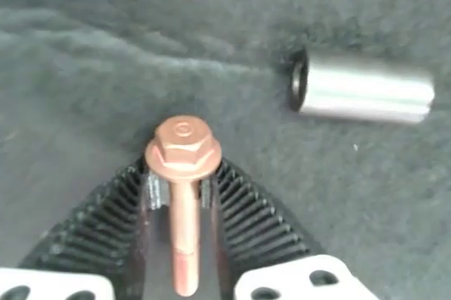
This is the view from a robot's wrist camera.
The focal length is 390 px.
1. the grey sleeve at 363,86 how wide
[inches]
Around 0.7 in
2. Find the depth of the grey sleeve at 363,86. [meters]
Around 0.106 m
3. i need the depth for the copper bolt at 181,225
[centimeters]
Around 12.4 cm
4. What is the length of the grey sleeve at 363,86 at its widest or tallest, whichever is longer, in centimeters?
Around 3.9 cm
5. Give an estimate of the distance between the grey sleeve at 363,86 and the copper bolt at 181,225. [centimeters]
Around 7.0 cm
